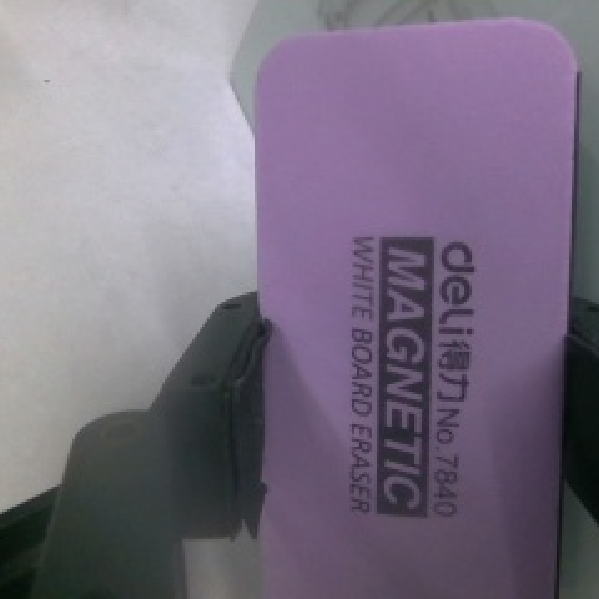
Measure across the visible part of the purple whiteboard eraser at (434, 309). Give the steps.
Real span ≈ 4.7 cm
Opposite edges: (263, 309), (565, 309)
Span in the image = 565 − 263 = 302 px
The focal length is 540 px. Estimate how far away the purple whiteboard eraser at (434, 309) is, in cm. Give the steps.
Distance = focal length × real span / span in the image = 540 × 4.7 / 302 = 8.4 cm
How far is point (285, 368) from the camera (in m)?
0.088
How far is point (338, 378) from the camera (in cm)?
8.7
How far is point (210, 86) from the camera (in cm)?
19.5
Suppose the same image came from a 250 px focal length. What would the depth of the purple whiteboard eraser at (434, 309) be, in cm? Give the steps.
Distance = focal length × real span / span in the image = 250 × 4.7 / 302 = 3.9 cm
